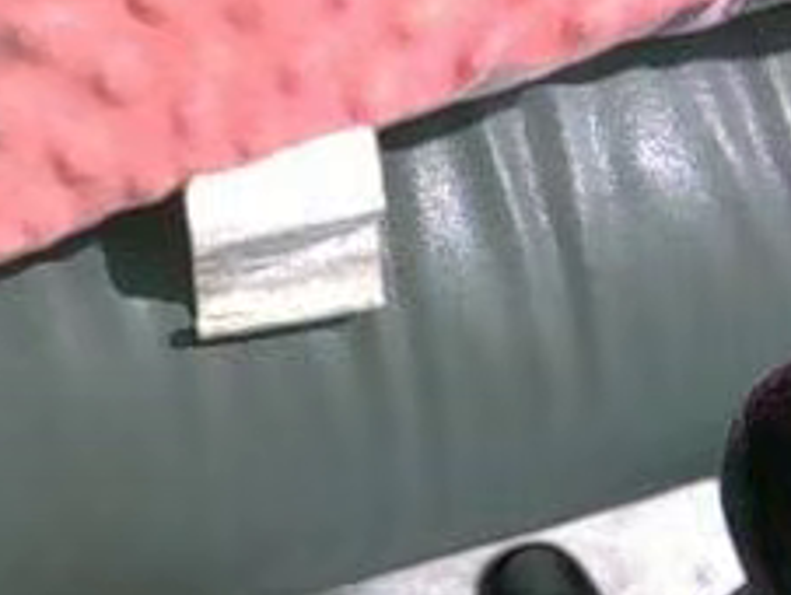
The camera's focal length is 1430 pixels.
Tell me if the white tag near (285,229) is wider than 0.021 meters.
yes
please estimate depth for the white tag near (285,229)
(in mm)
312 millimeters
